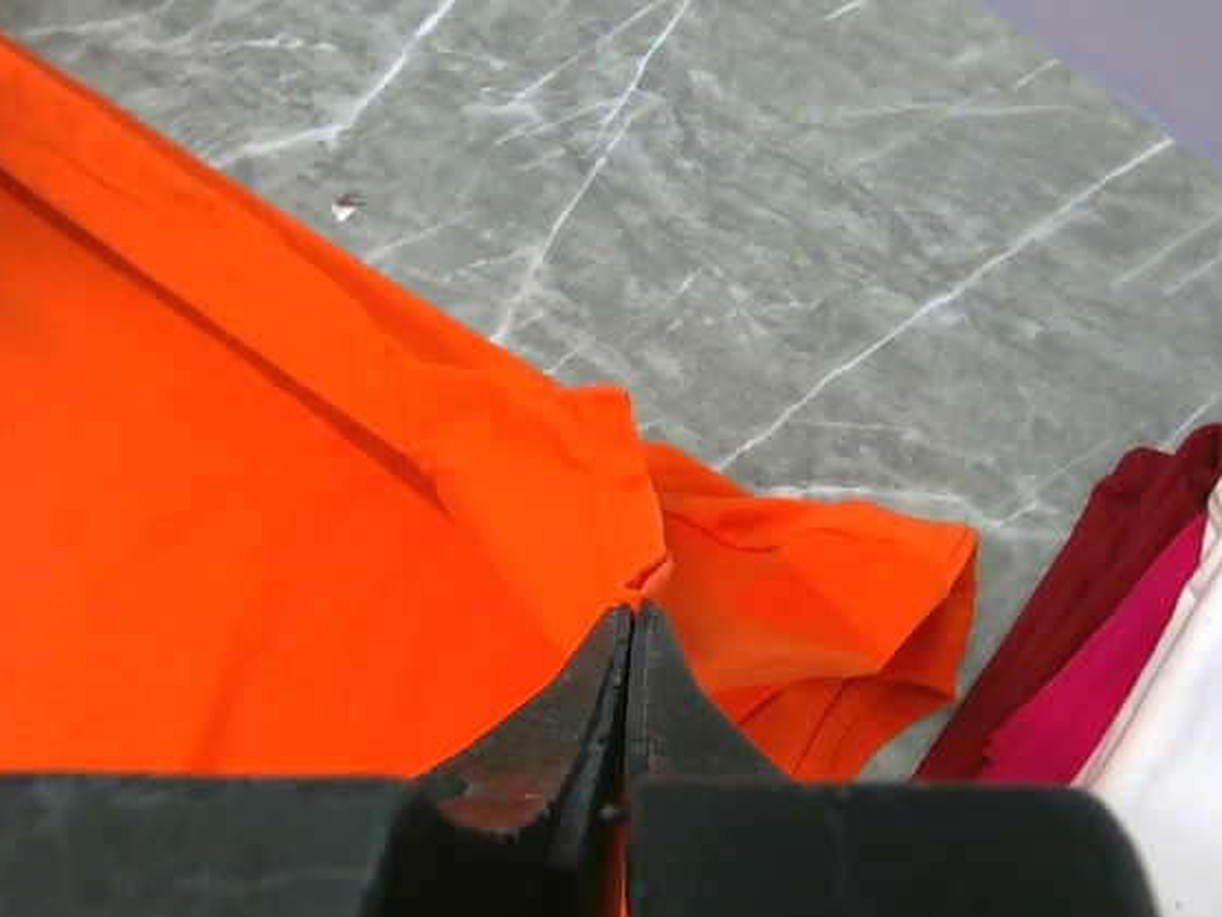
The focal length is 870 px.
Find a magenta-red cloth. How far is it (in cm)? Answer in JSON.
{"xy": [1154, 493], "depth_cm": 35.7}
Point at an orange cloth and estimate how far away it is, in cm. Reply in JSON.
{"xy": [275, 526], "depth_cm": 34.7}
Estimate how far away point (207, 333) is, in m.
0.363
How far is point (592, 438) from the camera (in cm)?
26.7
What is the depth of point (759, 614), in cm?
32.9
